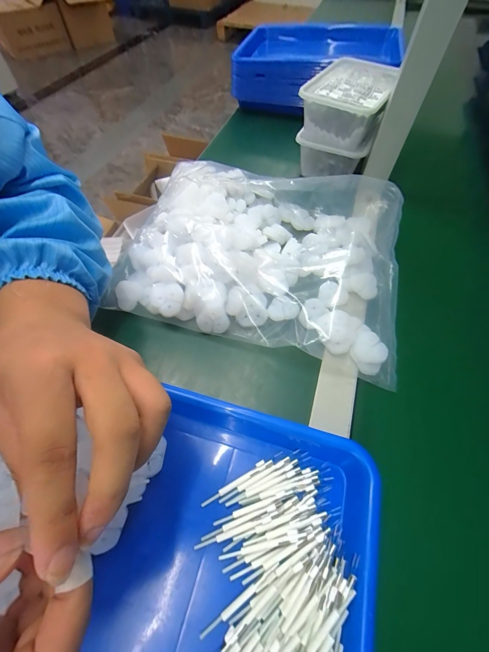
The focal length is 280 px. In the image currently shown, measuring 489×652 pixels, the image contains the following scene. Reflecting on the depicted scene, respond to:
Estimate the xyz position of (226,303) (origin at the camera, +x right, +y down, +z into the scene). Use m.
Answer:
(-0.022, -0.027, 0.344)

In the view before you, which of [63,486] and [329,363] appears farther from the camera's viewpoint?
[329,363]

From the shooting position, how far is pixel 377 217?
40.7 centimetres

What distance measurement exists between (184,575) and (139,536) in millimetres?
46

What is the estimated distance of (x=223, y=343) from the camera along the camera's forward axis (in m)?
0.329

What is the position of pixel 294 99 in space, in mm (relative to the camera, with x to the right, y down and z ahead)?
(98, -441, 549)

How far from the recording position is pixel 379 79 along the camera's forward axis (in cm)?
42.1

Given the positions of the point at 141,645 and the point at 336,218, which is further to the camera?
the point at 336,218

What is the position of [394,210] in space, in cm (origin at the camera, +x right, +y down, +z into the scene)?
(21.1, -16.3, 39.6)

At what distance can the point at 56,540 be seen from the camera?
0.391 feet

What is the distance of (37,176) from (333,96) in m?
0.397

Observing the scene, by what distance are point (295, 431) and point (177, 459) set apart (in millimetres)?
113

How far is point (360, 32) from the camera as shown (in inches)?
23.33

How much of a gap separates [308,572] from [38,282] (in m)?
0.296

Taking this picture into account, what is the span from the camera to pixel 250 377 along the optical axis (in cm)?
32.2

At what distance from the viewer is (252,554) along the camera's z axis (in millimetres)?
219

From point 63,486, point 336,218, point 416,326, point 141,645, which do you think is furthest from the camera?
point 416,326

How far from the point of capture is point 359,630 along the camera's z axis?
186 millimetres

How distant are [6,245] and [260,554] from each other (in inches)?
11.95

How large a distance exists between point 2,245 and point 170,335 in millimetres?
169

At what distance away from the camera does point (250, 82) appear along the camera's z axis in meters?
0.568

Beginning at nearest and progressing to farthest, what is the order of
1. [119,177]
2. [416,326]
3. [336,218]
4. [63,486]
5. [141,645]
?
[63,486], [141,645], [336,218], [416,326], [119,177]

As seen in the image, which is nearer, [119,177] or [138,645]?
[138,645]
